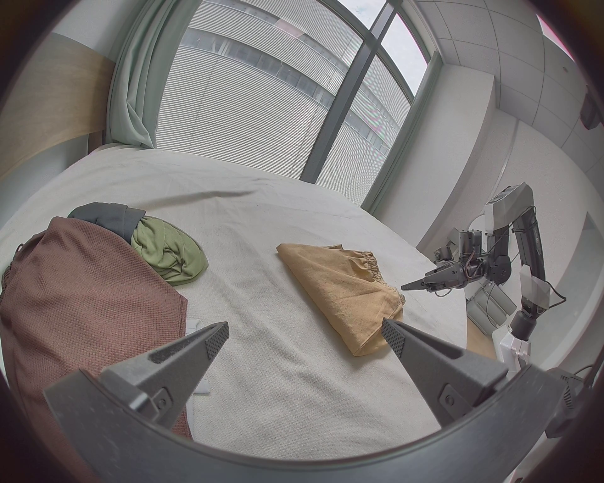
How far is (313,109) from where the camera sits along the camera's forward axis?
114.0 centimetres

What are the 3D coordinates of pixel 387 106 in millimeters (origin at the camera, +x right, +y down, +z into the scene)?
(952, -1497, 1340)

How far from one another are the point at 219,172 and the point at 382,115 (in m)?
1.797

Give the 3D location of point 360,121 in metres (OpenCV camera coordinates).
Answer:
(0.585, -1.191, 1.332)

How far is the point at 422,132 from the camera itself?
1.481m

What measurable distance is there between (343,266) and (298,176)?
1.319 meters

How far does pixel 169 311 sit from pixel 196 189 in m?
0.415

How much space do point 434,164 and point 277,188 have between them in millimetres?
1914

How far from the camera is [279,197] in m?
0.695

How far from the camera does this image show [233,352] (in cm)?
16.1

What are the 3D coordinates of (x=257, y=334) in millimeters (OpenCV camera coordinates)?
(-58, 123, 194)

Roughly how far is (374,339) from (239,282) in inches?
9.39

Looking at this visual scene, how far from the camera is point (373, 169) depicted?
1.799 m

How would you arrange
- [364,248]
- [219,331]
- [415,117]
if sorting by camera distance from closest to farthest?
[219,331] → [364,248] → [415,117]

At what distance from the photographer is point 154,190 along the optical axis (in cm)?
33.7

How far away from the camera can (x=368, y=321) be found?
0.745 feet

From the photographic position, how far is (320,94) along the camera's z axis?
1081 mm

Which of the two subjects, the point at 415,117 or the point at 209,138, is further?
the point at 415,117

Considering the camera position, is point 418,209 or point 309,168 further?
point 418,209

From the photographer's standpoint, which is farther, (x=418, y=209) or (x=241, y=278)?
(x=418, y=209)

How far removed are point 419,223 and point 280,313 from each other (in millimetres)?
2075

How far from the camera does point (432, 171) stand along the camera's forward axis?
4.902ft

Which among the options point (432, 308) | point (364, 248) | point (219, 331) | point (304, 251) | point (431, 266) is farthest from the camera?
point (431, 266)
